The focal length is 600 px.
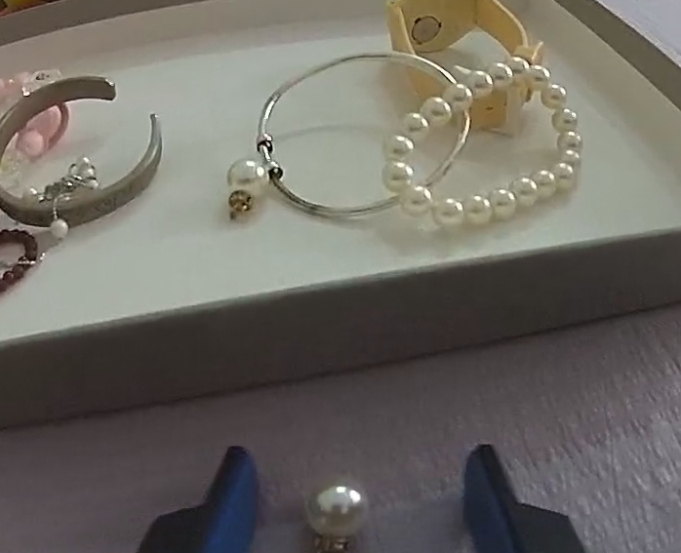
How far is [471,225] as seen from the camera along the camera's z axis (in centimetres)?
17.7

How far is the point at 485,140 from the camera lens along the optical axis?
0.684 feet

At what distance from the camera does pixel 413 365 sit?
0.478 ft

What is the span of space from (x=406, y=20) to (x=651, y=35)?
6.65 inches

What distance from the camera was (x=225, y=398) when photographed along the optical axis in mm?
140

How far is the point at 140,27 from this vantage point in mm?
258

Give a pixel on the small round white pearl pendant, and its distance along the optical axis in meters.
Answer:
[337,521], 0.112 meters

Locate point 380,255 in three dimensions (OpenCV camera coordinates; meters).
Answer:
(0.011, -0.006, 0.169)

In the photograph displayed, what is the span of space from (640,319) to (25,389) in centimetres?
16.1

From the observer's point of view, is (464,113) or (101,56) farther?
(101,56)

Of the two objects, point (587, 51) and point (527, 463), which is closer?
point (527, 463)

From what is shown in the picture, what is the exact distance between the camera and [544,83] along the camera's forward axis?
19.5cm

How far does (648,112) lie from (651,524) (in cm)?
16.7

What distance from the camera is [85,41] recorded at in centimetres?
25.4

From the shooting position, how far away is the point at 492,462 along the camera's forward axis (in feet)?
0.35

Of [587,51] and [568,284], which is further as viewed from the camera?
[587,51]

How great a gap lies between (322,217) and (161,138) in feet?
0.21

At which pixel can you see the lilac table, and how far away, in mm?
[659, 462], 125 mm

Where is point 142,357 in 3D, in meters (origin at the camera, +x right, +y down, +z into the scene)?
(-0.041, 0.016, 0.120)
